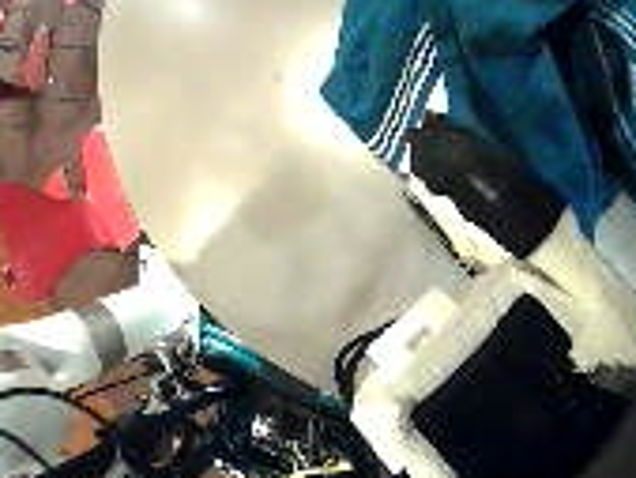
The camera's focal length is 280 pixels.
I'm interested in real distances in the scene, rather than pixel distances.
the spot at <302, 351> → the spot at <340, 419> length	189 millimeters.
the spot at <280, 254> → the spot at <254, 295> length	55 millimeters.
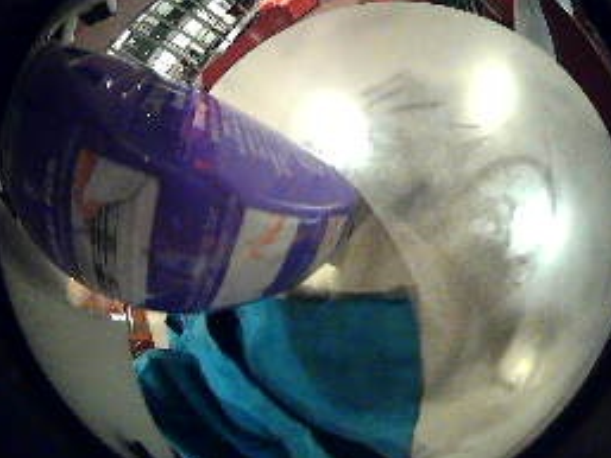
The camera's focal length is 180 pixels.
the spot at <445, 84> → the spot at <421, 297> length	115 millimeters.
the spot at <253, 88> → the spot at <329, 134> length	173 millimeters.
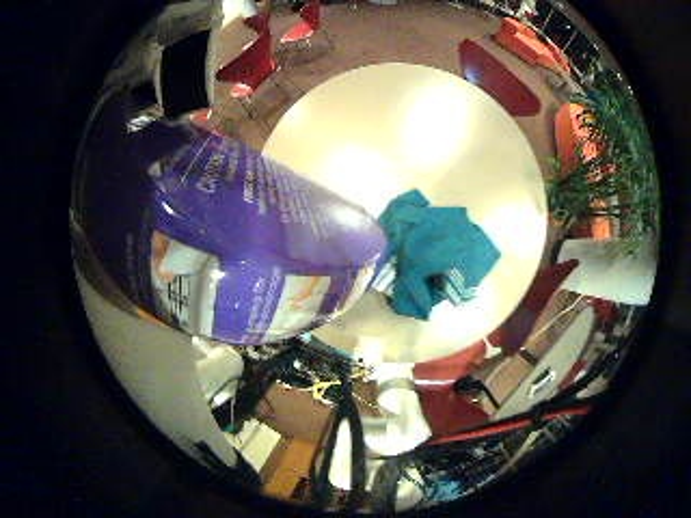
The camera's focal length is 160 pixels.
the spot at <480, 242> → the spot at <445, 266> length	187 millimeters.
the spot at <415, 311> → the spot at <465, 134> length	503 millimeters.
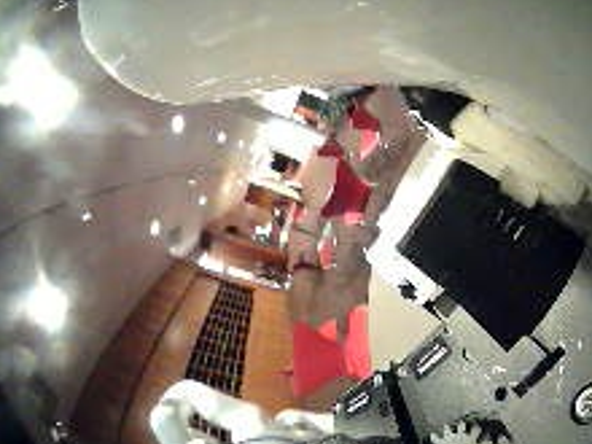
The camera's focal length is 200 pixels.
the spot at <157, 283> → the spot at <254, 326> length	2201 millimeters.
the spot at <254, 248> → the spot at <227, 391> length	3614 millimeters.
